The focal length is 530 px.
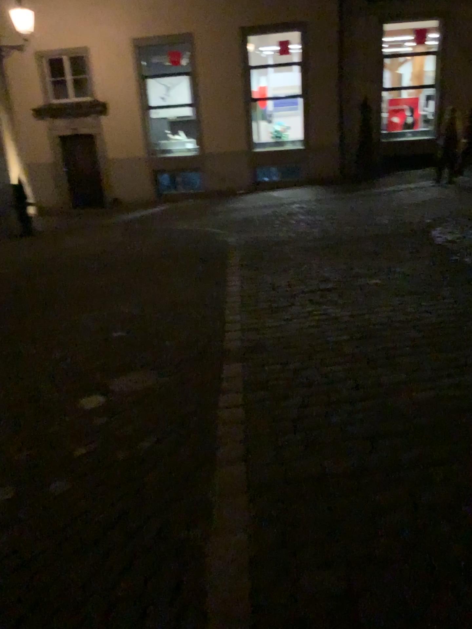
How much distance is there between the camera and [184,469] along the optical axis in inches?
95.3

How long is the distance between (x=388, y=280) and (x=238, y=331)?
1666mm

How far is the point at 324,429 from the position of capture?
2.60 m

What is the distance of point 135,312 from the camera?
4.86 meters

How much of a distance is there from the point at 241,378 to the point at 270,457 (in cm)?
90

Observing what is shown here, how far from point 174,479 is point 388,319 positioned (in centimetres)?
224

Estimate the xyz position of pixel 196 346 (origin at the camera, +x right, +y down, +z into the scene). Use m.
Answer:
(-0.29, 0.29, 3.91)

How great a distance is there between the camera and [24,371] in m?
3.68

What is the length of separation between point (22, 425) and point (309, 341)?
1941 millimetres

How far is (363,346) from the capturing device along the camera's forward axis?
3.53 m

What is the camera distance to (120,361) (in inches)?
148

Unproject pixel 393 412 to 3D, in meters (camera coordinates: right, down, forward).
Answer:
(0.80, 0.53, 2.66)

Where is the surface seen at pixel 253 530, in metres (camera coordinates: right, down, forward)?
(0.07, 0.84, 1.98)

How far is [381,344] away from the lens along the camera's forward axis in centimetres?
353

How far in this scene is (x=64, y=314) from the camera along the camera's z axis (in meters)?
4.93

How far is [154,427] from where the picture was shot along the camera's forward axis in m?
2.81
